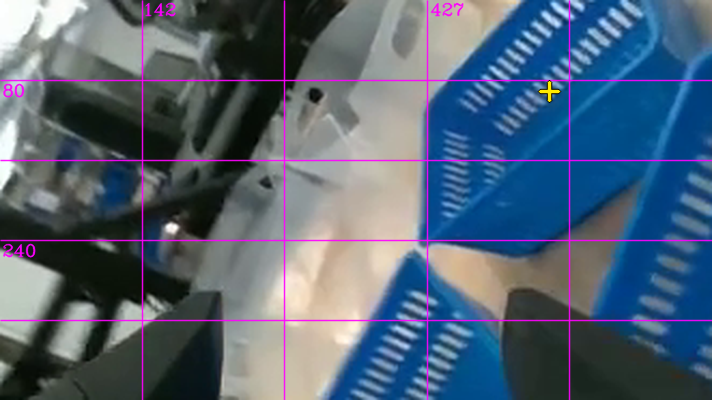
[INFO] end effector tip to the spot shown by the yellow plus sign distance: 325 millimeters.
